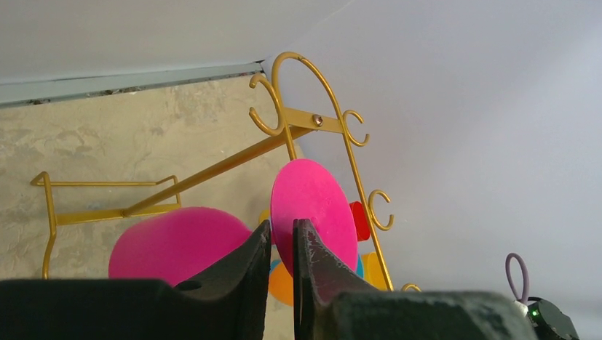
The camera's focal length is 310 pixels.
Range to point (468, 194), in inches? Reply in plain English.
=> The depth of point (468, 194) is 30.5 inches.
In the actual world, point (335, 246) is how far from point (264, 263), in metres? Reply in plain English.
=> Going straight from point (335, 246) to point (264, 263) covers 0.068 metres.
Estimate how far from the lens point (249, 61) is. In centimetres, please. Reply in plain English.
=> Point (249, 61) is at a depth of 80.7 centimetres.
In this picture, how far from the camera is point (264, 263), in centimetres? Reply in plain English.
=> The distance between the lens and point (264, 263) is 10.6 centimetres.
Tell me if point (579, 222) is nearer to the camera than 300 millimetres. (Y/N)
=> N
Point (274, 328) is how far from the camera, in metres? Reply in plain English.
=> The range from the camera to point (274, 328) is 0.575 metres.
